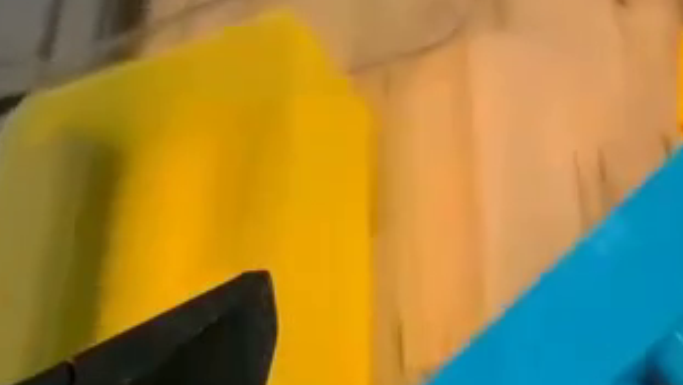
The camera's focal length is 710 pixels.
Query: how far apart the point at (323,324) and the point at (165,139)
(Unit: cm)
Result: 18 centimeters
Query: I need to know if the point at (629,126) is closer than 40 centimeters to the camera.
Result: yes
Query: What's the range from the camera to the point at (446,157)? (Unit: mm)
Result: 318 millimeters
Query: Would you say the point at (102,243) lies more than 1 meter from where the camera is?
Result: no
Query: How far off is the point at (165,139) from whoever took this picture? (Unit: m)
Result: 0.41 meters
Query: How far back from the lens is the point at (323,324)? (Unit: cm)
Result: 27 centimeters
